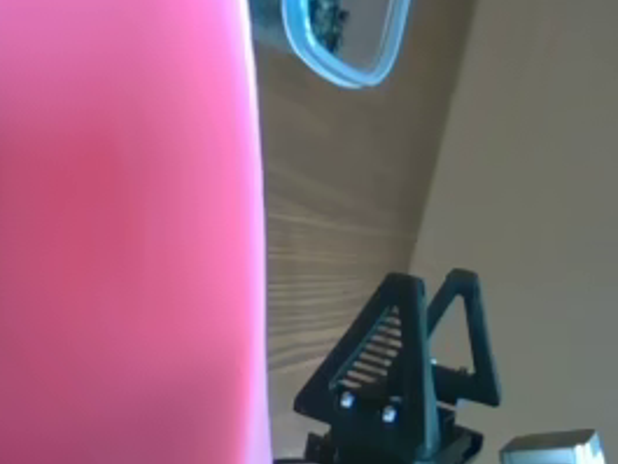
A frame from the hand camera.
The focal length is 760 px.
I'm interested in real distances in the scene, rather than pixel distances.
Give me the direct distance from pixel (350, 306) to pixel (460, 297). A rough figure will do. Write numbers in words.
Thirty-nine centimetres.
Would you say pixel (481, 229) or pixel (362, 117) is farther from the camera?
Pixel (481, 229).
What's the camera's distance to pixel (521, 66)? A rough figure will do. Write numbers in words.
Ninety-one centimetres.
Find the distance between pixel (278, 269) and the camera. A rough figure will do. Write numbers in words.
Sixty-four centimetres.
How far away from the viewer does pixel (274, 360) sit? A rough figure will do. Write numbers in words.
Sixty-seven centimetres.
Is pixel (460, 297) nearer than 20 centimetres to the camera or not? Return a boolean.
False
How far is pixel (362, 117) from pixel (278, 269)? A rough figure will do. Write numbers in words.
Eighteen centimetres.
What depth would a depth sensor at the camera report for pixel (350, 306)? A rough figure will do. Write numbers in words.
Eighty-one centimetres.
